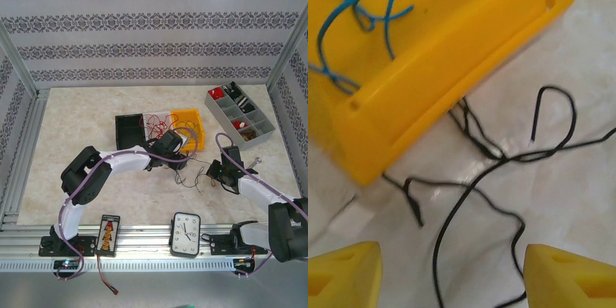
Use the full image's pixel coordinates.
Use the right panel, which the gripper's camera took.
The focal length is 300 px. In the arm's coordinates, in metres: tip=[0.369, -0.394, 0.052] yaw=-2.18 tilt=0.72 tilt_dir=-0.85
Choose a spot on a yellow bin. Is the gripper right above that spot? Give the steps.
Yellow bin: pixel (442, 81)
Going straight down, the gripper lands at: (437, 248)
Gap right in the image ~ -0.006 m
Gap up in the image ~ 0.057 m
Image right, in the arm's axes = (cos(yaw), sin(yaw)) = (cos(-2.18), sin(-2.18)) = (-0.572, -0.820)
Image up, in the arm's axes = (-sin(yaw), cos(yaw)) = (0.820, -0.572)
Move = gap right * image right + gap up * image up = -0.006 * (-0.572, -0.820) + 0.057 * (0.820, -0.572) = (0.050, -0.028) m
Target = tip + move = (0.369, -0.394) + (0.050, -0.028) = (0.419, -0.422) m
Length of the move = sqrt(0.050**2 + (-0.028)**2) = 0.057 m
Lined up (within 0.02 m)? 0.057 >= 0.02, so no
